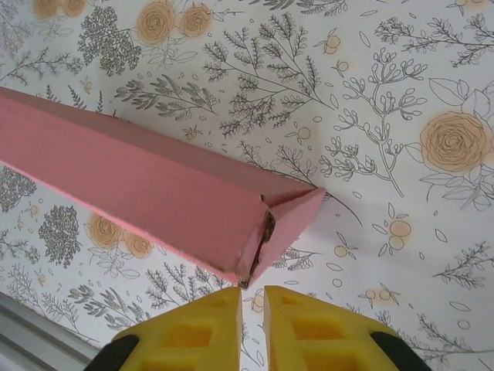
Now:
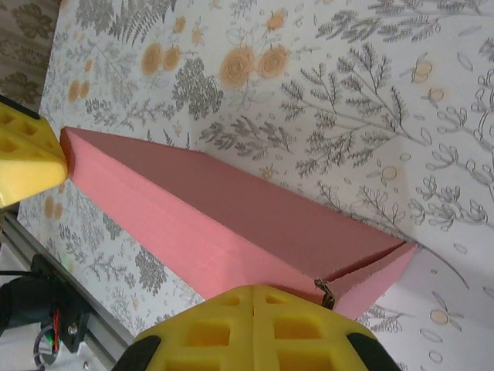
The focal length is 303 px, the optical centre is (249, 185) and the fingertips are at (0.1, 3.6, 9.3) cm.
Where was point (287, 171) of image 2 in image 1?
[211, 132]
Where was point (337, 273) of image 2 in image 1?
[274, 197]
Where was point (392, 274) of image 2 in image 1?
[308, 215]
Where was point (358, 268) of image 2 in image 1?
[287, 200]
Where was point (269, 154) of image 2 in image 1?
[193, 115]
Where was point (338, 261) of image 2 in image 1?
[273, 189]
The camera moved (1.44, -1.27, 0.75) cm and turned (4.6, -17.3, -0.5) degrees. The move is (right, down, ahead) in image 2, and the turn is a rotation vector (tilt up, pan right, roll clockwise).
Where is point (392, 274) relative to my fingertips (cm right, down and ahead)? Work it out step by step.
Match in image 1: (308, 215)
Lens distortion: small
Corrected for the turn = (308, 215) rotated by (-4.6, 17.3, 0.5) degrees = (413, 246)
Shift in y = 246 - 274 = -28 px
Pixels from centre = 246 - 185 = 61 px
Depth = (focal length * move down - pixels from centre * move ahead) / shift = (303 * (-1.27) - 61 * 0.75) / (-28) = (-384.81 - 45.75) / (-28) = -430.56 / (-28) = 15.4 cm
Right of the camera: about 7.4 cm
Down from the camera: about 4.6 cm
Offset = (right, down, depth) - fingertips = (7.4, 4.6, 15.4) - (0.1, 3.6, 9.3) = (7.3, 1.0, 6.1) cm
Would the fingertips close on that exact spot? no
